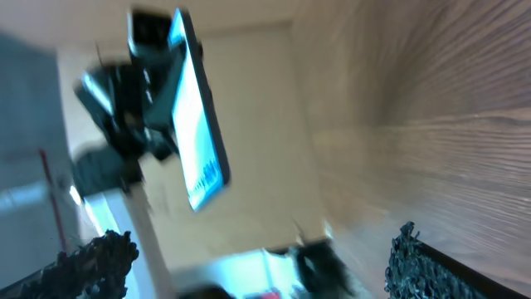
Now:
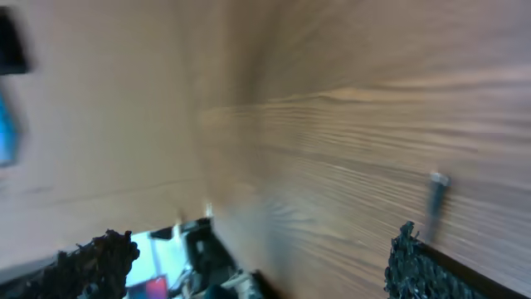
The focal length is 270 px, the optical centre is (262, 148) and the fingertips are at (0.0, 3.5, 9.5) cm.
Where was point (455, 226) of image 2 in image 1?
out of view
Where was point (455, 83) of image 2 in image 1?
out of view
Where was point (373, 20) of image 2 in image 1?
out of view
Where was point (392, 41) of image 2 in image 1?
out of view
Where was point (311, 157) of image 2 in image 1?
[476, 184]
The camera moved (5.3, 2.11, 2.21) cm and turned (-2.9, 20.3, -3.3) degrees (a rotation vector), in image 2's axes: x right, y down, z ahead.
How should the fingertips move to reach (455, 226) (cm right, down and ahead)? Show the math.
Match in image 1: out of view, so can't triangulate
Estimated depth ≈ 18.8 cm
Right of the camera ≈ 13.6 cm
Down from the camera ≈ 5.5 cm
From the fingertips = (right, down, depth) − fingertips = (13.6, 5.5, 18.8) − (0.0, 3.5, 9.5) = (13.6, 2.0, 9.3) cm
Between the fingers? no
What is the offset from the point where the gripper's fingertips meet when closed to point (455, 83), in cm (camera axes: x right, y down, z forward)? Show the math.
Match in image 1: out of view, so can't triangulate
Estimated depth ≈ 17.3 cm
Right of the camera = (x − centre x) × depth / focal length = (455 − 262) × 17.3 / 270 = 12.4 cm
Down from the camera = (y − centre y) × depth / focal length = (83 − 148) × 17.3 / 270 = -4.2 cm
From the fingertips = (right, down, depth) − fingertips = (12.4, -4.2, 17.3) − (0.0, 3.5, 9.5) = (12.4, -7.7, 7.8) cm
Between the fingers? no
